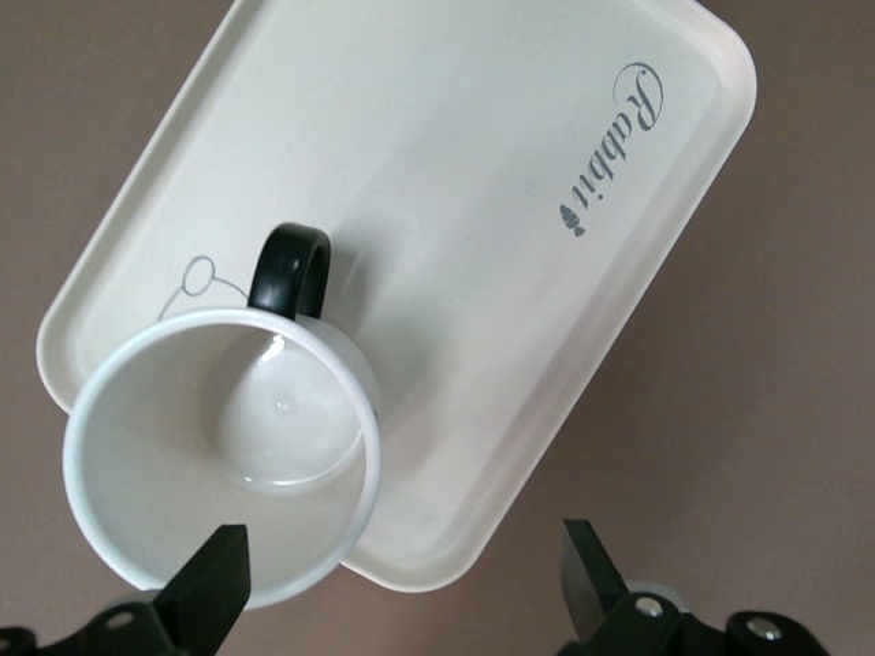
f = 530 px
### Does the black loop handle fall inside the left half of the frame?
Yes

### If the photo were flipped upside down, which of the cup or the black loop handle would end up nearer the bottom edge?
The black loop handle

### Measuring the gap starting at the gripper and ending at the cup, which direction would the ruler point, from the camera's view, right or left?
Left

